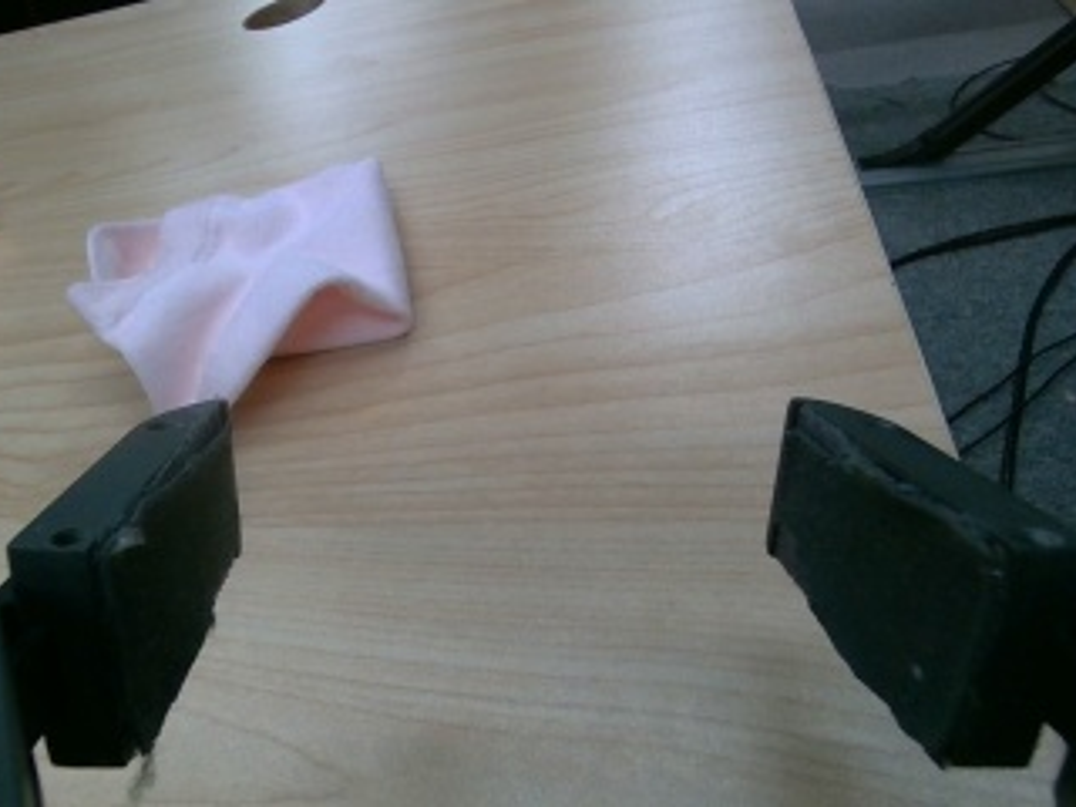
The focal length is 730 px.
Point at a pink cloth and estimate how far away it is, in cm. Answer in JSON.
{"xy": [230, 284], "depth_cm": 19.8}
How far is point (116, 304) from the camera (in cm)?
19.7
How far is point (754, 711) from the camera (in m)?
0.112
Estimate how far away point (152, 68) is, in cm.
39.7
